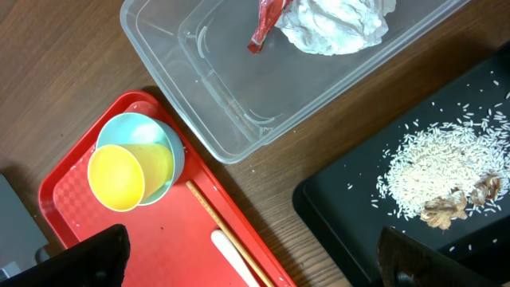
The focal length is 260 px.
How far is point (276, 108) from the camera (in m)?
0.32
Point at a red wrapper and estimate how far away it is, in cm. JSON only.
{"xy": [268, 14], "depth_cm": 28.2}
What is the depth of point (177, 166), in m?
0.32
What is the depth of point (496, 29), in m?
0.25
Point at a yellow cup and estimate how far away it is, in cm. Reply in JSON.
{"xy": [130, 167], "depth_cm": 29.5}
